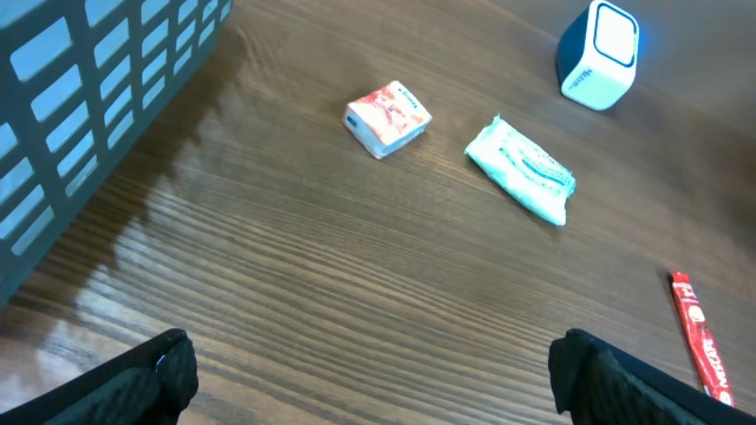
Work out how far the package @ [386, 118] is from the camera's viewpoint. around 0.351 meters
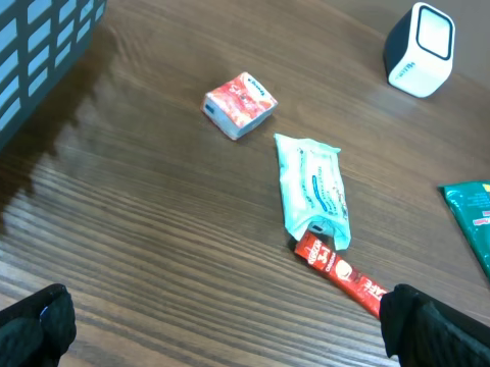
Work out how far the packet @ [309, 172] is from the camera's viewpoint. around 0.336 meters
